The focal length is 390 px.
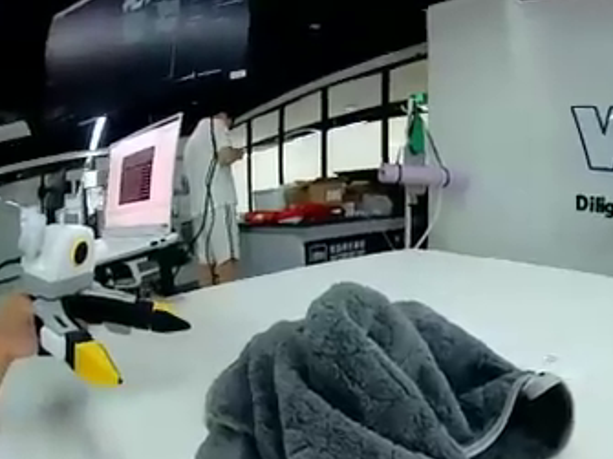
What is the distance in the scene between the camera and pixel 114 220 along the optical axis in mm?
890

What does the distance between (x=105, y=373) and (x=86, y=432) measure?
0.11 meters

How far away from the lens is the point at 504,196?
7.920 feet

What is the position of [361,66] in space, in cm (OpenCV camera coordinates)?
(51.9, -186.8, 409.3)

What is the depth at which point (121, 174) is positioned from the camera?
0.88m

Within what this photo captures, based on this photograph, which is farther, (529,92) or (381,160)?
(381,160)

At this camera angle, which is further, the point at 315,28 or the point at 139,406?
the point at 315,28

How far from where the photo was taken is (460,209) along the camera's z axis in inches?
105.24

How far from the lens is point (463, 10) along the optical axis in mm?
2483

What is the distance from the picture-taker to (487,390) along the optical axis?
23.7 centimetres

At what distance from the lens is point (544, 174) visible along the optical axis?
7.284ft

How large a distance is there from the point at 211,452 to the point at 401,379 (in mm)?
166

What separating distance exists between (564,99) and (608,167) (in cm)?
55.2

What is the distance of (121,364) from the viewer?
0.45 m

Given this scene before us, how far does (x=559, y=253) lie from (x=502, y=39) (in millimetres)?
1610

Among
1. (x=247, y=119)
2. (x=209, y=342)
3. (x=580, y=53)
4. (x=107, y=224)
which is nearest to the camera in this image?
(x=209, y=342)

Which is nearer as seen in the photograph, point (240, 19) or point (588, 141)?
point (240, 19)

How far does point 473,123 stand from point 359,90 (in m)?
2.00

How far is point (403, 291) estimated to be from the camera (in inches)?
27.49

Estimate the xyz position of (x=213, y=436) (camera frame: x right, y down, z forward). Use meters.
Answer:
(-0.084, 0.160, 0.275)

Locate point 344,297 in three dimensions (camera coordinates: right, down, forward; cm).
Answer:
(2.3, 4.1, 23.1)

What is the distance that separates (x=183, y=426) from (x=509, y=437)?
275mm

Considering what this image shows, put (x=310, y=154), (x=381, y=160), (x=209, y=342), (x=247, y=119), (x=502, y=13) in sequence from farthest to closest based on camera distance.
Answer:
1. (x=247, y=119)
2. (x=310, y=154)
3. (x=381, y=160)
4. (x=502, y=13)
5. (x=209, y=342)
